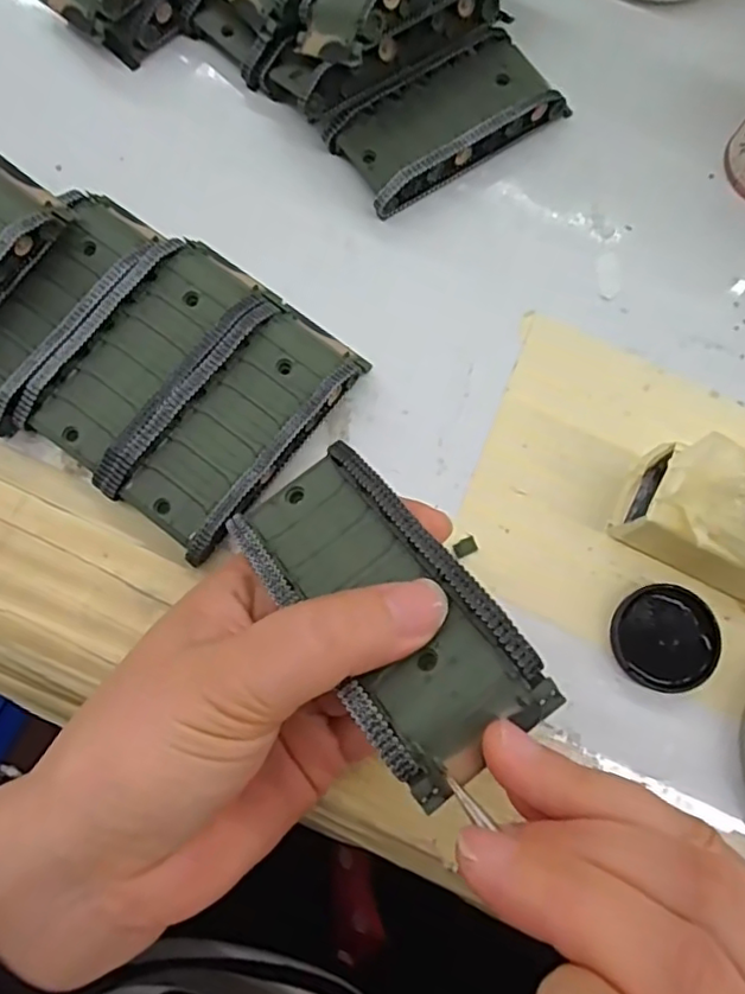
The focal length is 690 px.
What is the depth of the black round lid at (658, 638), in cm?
23.9
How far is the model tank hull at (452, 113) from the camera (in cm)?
28.2
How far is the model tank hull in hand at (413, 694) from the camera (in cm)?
18.3
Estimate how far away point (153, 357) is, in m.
0.244
